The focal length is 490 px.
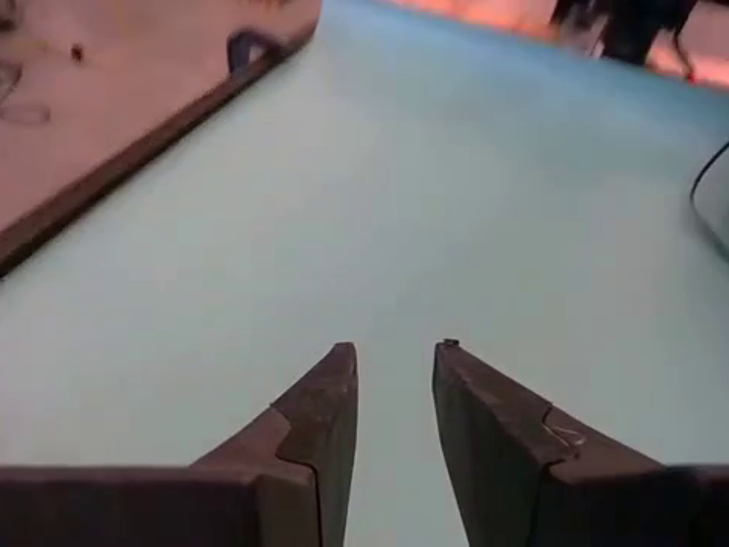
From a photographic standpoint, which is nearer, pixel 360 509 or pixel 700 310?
pixel 360 509

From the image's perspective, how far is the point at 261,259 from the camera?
1.374ft

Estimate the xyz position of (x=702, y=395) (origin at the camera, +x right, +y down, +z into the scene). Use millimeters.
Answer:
(245, 89, 358)

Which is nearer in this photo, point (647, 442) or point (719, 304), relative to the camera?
point (647, 442)

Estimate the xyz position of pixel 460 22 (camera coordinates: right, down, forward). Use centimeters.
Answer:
(14.7, -38.6, 76.0)

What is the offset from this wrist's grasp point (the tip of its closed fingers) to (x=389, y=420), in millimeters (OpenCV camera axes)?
(9, 78, 220)

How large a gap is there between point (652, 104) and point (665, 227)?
24.0 cm

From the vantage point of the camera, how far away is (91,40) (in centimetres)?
247.5

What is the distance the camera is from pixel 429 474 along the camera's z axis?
1.005ft

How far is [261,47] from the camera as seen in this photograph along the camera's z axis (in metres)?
0.636

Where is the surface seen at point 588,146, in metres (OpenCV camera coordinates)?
(0.253, -0.143, 0.562)

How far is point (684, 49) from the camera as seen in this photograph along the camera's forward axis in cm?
73.0

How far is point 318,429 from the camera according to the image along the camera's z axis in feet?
0.218

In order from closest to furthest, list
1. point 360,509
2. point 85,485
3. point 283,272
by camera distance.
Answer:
point 85,485 < point 360,509 < point 283,272

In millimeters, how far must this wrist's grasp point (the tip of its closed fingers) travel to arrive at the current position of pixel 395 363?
254

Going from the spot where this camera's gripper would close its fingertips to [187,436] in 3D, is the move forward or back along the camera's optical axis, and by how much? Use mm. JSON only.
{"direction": "forward", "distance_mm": 202}

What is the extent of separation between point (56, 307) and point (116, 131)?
1915mm

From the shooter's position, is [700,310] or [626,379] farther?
[700,310]

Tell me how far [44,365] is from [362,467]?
233 mm

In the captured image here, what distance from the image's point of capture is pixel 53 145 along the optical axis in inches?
75.00

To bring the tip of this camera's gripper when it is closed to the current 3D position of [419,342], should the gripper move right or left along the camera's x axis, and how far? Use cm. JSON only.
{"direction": "right", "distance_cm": 3.4}

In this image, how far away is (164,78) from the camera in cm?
228.3

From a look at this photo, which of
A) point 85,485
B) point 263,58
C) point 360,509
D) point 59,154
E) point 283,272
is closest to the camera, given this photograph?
point 85,485

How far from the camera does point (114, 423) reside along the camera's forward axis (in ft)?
1.028

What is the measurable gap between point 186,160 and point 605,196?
1.410 feet

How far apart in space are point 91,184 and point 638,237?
1.686 ft

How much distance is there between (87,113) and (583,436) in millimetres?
2437
